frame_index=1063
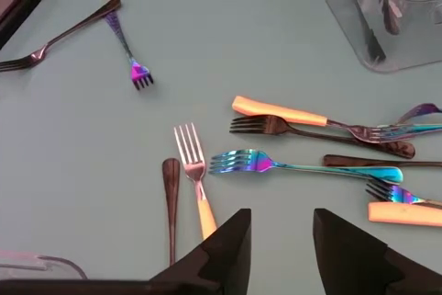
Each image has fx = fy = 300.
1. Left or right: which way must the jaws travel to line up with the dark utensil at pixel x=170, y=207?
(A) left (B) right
(A) left
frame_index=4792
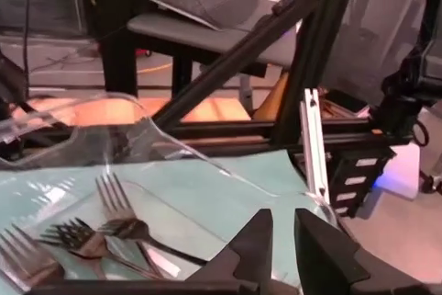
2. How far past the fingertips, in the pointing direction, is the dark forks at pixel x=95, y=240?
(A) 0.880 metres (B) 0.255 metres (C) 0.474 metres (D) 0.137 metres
(D) 0.137 metres
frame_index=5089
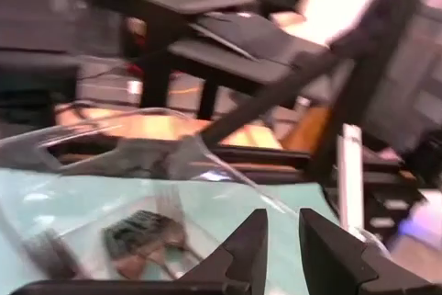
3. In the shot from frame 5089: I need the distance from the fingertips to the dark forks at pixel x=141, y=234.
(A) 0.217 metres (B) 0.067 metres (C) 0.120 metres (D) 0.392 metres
(A) 0.217 metres
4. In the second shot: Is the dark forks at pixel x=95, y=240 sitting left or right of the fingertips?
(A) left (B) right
(A) left
